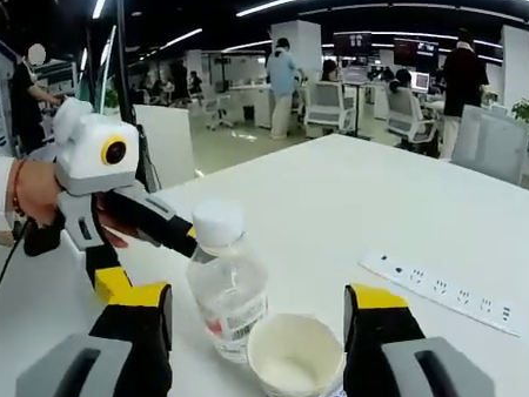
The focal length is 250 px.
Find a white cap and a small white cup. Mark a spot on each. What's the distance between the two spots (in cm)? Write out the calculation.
White cap: at (218, 219), depth: about 14.1 cm
Small white cup: at (290, 341), depth: about 16.9 cm
Offset in the image plane: about 12.2 cm
Depth offset = 16.9 - 14.1 = 2.8 cm
Distance = sqrt(offset in the image plane^2 + depth offset^2) = sqrt(12.2^2 + 2.8^2) = 12.5 cm
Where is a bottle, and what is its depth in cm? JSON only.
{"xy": [228, 280], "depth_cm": 15.1}
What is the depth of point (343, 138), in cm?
93.3
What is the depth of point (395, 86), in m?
2.081
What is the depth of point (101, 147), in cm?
17.6
